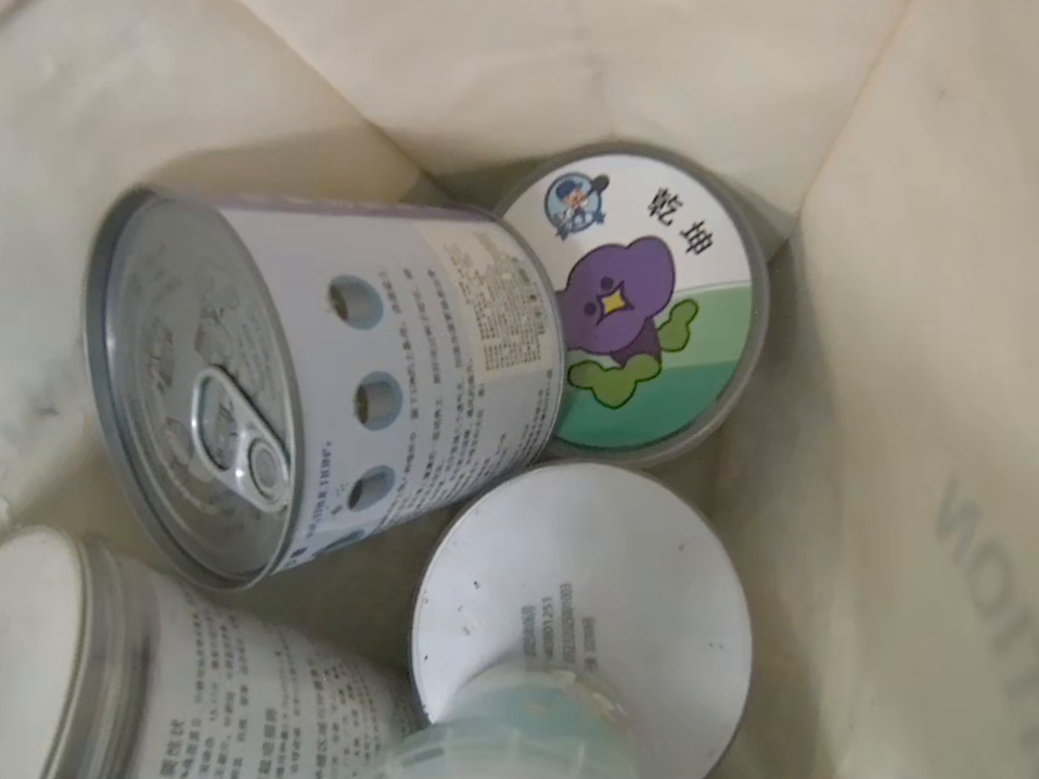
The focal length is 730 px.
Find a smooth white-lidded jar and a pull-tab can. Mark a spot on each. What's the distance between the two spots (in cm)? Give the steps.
Smooth white-lidded jar: at (105, 730), depth ≈ 12.6 cm
Pull-tab can: at (322, 350), depth ≈ 13.1 cm
Offset in the image plane ≈ 7.2 cm
Depth offset = 13.1 - 12.6 = 0.5 cm
Total distance = √(offset in the image plane² + depth offset²) = √(7.2² + 0.5²) = 7.2 cm
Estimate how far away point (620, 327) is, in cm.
19.3
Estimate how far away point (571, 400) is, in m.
0.196
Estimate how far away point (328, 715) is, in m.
0.167
